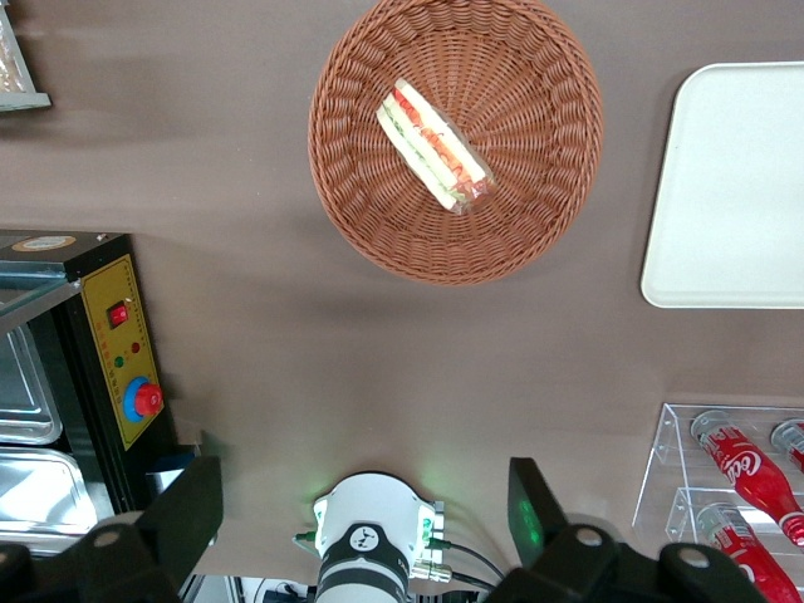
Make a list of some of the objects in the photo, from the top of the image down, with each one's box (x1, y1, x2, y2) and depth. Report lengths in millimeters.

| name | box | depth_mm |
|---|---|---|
| brown wicker basket | [309, 0, 603, 285] | 492 |
| white tray | [642, 62, 804, 308] | 554 |
| wrapped sandwich | [377, 79, 495, 215] | 447 |
| clear acrylic bottle rack | [632, 405, 804, 593] | 705 |
| red soda bottle | [691, 411, 804, 546] | 560 |
| red soda bottle | [696, 504, 801, 603] | 581 |

